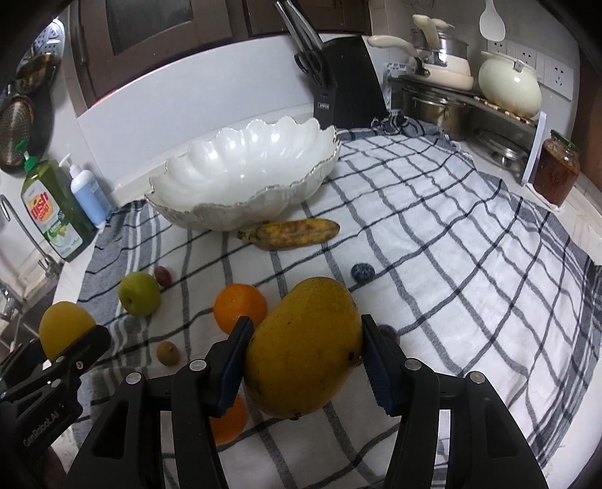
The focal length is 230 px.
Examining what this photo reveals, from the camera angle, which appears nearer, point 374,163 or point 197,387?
point 197,387

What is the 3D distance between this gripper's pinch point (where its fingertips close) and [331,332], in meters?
0.040

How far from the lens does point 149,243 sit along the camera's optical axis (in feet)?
0.958

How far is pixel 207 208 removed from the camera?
0.198 meters

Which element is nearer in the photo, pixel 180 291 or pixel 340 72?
pixel 180 291

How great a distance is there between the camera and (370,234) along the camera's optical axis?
0.810 ft

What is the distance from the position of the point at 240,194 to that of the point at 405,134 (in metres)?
0.381

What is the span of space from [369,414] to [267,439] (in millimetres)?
76

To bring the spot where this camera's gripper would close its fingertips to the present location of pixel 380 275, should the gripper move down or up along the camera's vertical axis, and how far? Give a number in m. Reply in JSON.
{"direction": "up", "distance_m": 0.020}

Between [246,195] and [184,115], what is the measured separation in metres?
0.266

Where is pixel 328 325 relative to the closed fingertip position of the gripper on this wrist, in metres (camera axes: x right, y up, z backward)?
(0.009, 0.009, 0.036)

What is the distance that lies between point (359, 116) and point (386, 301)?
414mm

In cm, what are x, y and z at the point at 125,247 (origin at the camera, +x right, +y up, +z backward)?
(-28.0, 1.8, -28.6)

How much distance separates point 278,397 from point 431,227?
25.0cm

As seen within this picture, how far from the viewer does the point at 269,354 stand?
0.273 feet

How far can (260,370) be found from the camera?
3.18 inches

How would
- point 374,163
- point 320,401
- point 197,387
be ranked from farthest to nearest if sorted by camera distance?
1. point 374,163
2. point 320,401
3. point 197,387

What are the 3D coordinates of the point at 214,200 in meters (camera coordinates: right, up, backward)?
(-0.136, 0.089, -0.325)

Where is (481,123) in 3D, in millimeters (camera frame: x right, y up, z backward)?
(450, 342, -381)

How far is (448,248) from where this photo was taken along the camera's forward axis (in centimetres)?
22.2

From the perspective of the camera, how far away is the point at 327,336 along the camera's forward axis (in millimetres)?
89

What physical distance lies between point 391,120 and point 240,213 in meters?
0.409

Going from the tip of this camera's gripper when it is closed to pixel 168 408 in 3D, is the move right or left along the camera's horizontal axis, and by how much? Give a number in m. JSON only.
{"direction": "left", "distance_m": 0.048}

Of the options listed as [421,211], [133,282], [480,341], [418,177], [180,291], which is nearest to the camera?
[480,341]

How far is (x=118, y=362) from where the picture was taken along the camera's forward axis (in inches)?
6.75

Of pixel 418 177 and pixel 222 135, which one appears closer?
pixel 418 177

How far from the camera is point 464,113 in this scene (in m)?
0.361
